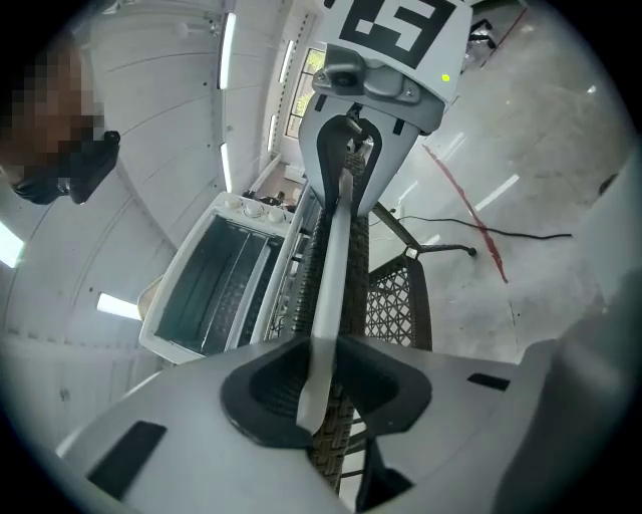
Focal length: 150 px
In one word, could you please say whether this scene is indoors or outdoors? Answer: Indoors
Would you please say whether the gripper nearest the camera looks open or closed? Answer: It looks closed, with its fingertips brought close together.
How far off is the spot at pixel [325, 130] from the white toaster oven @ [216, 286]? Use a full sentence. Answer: A straight line from the white toaster oven @ [216, 286] to the spot at pixel [325, 130] would be 530mm long.
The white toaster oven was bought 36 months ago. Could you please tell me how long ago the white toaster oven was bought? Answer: The white toaster oven was bought 36 months ago.
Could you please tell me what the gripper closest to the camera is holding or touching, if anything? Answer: It is touching a long, thin, pale object that lies between its black fingertips.
